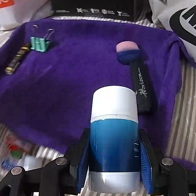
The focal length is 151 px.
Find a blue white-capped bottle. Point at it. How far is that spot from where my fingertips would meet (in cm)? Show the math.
Where the fingertips would meet: pixel (115, 135), depth ≈ 12.9 cm
Blue white-capped bottle: pixel (114, 136), depth ≈ 9.1 cm
Forward = object depth − fingertip depth = 9.1 − 12.9 = -3.8 cm
Right of the fingertips ≈ -0.1 cm
Down from the fingertips ≈ -1.0 cm
Total distance = √(forward² + right² + down²) = √((-3.8)² + (-0.1)² + (-1.0)²) = 3.9 cm
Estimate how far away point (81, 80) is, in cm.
21.6
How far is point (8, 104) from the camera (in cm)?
20.5
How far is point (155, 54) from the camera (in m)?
0.223
